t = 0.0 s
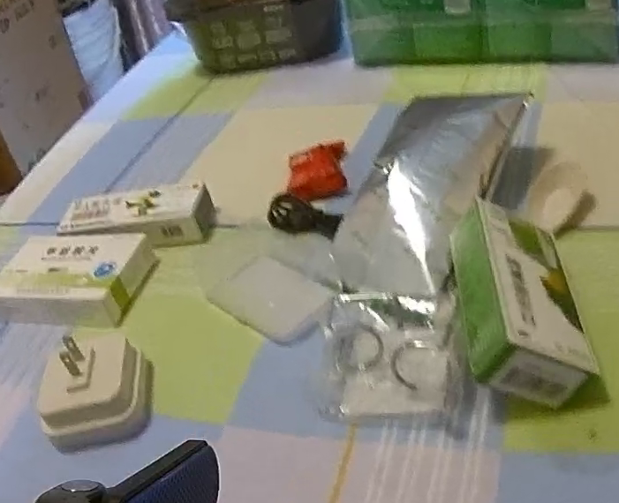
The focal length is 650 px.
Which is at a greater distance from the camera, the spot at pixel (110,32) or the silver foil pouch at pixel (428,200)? spot at pixel (110,32)
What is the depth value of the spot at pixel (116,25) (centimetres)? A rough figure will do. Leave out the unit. 166
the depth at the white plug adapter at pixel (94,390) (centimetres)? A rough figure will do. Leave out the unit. 35
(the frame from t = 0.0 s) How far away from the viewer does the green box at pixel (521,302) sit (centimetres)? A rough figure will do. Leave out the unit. 30
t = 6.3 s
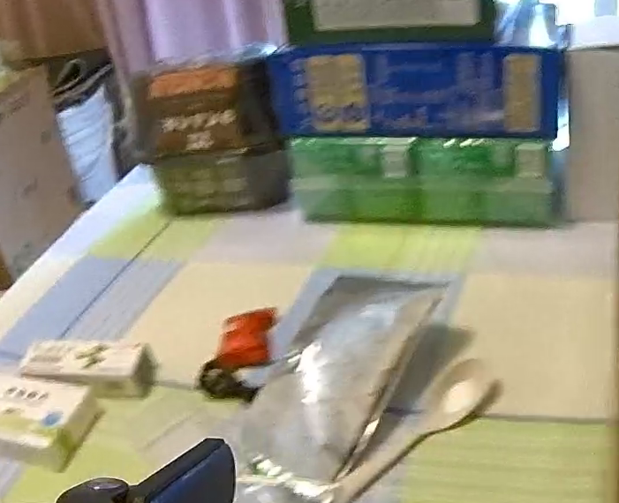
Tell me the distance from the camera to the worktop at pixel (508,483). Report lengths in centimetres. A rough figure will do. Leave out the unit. 39
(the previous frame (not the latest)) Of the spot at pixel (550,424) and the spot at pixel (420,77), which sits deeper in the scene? spot at pixel (420,77)
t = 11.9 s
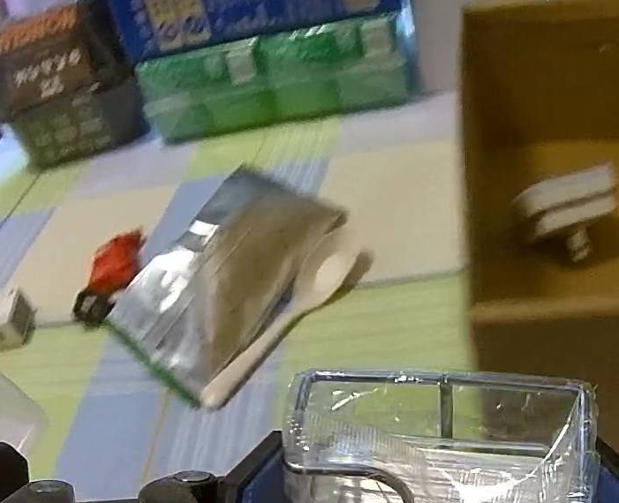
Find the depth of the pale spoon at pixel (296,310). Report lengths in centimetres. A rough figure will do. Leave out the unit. 44
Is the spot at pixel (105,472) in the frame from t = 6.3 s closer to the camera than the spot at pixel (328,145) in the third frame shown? Yes
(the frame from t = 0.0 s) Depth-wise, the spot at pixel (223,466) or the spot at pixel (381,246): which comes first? spot at pixel (223,466)
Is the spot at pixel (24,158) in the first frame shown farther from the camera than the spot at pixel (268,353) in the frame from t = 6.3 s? Yes
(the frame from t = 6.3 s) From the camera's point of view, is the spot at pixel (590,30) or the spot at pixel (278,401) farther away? spot at pixel (590,30)
